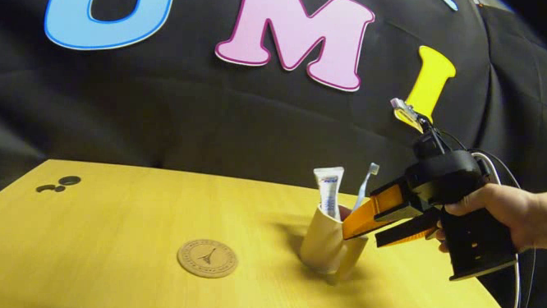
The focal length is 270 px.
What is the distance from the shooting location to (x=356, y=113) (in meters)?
0.664

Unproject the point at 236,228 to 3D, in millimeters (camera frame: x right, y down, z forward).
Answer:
(-62, 147, 435)

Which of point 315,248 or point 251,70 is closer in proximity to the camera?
point 315,248

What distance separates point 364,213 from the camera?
1.059ft

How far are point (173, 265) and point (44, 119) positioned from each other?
1.706ft

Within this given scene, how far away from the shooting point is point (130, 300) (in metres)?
0.211

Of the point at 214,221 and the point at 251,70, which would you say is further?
the point at 251,70

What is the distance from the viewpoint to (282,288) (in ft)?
1.012

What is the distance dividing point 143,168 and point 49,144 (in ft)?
0.871

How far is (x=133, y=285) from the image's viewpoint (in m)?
0.236

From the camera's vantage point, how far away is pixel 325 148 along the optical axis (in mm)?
689

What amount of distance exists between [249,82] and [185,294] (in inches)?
19.44

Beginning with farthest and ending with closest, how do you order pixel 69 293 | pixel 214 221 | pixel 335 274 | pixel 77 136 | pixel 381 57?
pixel 381 57 > pixel 77 136 > pixel 214 221 > pixel 335 274 > pixel 69 293

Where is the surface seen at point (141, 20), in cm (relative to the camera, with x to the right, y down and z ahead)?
(-23.2, -33.0, 42.9)

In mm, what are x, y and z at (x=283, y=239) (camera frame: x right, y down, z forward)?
(22, 167, 439)

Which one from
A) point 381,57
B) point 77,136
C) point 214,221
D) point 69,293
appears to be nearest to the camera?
point 69,293

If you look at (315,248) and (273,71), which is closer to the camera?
(315,248)

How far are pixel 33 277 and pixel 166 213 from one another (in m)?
0.264

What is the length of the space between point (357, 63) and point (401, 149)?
313 millimetres

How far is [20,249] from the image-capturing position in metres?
0.209

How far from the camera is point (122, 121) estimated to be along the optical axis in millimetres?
536

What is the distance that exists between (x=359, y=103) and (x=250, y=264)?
52.1 centimetres

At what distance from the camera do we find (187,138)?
601 millimetres
